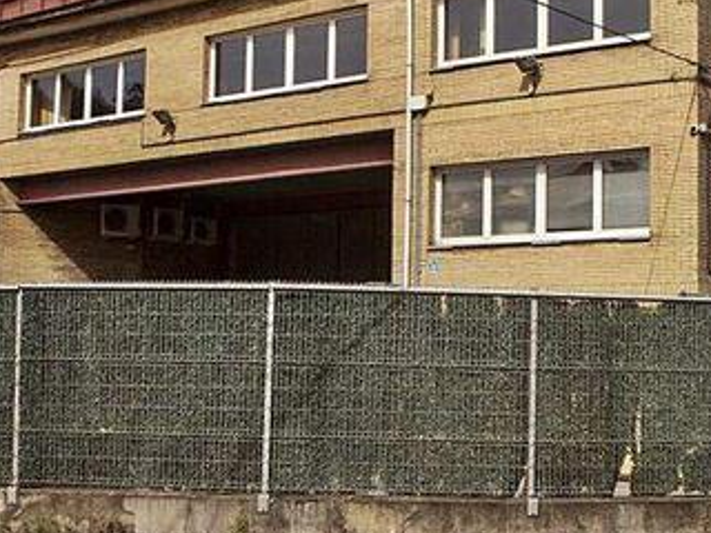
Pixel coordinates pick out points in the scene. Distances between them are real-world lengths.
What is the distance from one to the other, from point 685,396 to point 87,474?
19.8 feet

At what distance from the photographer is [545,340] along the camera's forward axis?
12.1m

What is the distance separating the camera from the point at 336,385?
11.9 metres

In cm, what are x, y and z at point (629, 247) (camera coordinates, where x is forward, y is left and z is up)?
(1725, -395, 27)

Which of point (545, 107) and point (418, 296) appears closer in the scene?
point (418, 296)

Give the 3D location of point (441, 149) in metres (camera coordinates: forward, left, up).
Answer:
(19.38, -1.38, 1.86)

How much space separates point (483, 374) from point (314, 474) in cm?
191

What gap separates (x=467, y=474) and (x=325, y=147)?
1098 centimetres

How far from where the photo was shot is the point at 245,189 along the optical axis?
25357mm

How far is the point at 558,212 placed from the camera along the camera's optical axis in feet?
59.4

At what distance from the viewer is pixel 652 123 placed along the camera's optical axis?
56.4ft

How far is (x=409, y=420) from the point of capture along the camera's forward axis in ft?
38.7

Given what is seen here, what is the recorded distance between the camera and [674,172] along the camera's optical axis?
16.9 m

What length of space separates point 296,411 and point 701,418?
4.14 metres

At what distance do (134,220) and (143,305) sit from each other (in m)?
15.9

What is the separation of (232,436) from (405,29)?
397 inches

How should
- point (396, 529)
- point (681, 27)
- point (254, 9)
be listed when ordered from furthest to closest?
point (254, 9) → point (681, 27) → point (396, 529)

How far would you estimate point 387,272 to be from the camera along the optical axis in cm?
2716

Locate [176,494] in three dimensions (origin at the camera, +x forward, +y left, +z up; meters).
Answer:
(11.86, 1.71, -2.20)

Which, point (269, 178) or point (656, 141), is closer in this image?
point (656, 141)

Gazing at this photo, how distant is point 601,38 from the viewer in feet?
58.8

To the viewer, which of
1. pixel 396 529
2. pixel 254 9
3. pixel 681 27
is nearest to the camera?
pixel 396 529

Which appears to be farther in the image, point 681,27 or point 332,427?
point 681,27
